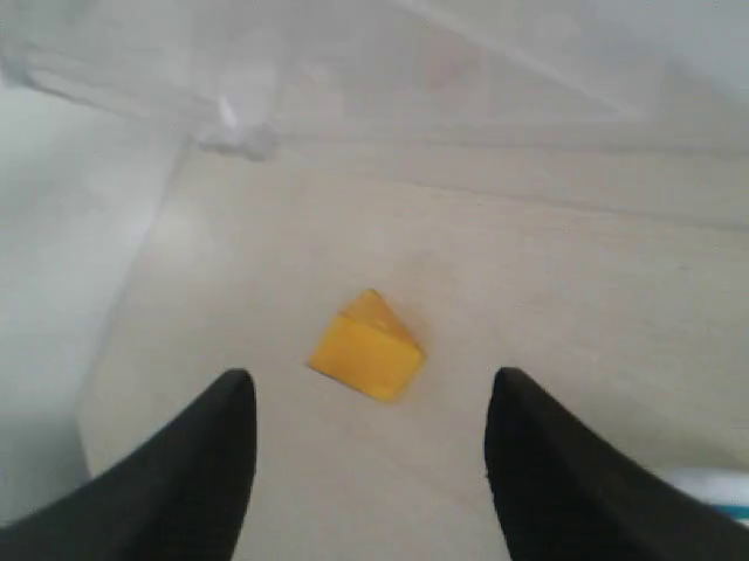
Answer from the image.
(1) In this photo, which edge of the sponge faces toward the bottle at [716, 485]: right or left?
Solution: Right
(2) One statement says the bottle at [716, 485] is right of the image centre; another says it is left. Which should be rejected, the first or the second?
Solution: The second
(3) If someone viewed this photo upside down, would the sponge look higher than the bottle at [716, 485] to them?
Solution: No
(4) If a robot cleared objects in order of distance from the camera, farthest first, would the bottle at [716, 485] be cleared before the sponge?
Solution: No
(5) In a nearest-first ordering of the sponge and the bottle at [716, 485] by distance from the camera, would placing the bottle at [716, 485] second be correct or wrong?
Solution: Wrong
